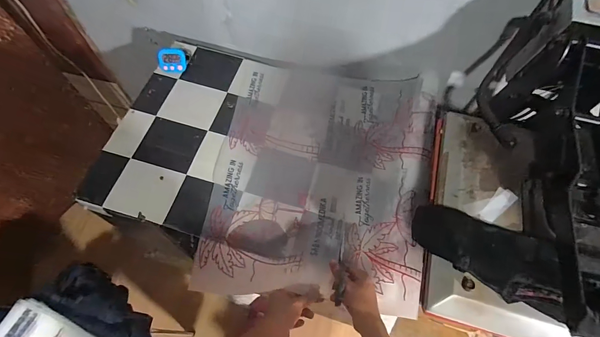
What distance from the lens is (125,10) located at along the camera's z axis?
1.080 metres

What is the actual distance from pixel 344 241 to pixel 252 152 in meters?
0.306

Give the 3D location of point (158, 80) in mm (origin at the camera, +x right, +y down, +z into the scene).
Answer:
(-385, -239, 889)

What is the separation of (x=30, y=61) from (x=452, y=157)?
130.5 cm

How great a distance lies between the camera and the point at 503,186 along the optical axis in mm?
585

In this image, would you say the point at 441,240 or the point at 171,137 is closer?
the point at 441,240

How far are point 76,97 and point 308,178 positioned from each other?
1.073m

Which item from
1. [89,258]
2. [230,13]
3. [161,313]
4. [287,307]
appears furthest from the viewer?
[89,258]

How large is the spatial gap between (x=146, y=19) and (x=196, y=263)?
848mm

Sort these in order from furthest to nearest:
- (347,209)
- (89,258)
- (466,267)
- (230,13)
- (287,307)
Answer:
1. (89,258)
2. (230,13)
3. (347,209)
4. (287,307)
5. (466,267)

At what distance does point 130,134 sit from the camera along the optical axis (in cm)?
79.8

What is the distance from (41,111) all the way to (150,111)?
0.675 m

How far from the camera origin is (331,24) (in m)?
0.828

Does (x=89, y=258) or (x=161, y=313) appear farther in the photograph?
(x=89, y=258)

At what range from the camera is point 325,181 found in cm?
77.4

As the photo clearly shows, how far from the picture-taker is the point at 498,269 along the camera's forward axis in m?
0.495

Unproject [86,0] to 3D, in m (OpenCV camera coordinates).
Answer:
(-0.701, -0.552, 1.074)

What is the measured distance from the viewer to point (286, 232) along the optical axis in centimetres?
71.2

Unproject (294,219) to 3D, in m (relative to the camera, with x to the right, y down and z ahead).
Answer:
(-0.013, 0.114, 0.728)

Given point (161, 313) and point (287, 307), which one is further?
point (161, 313)

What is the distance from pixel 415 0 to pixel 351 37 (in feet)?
0.553

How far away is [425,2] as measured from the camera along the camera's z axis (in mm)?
737

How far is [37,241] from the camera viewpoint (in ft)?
4.551
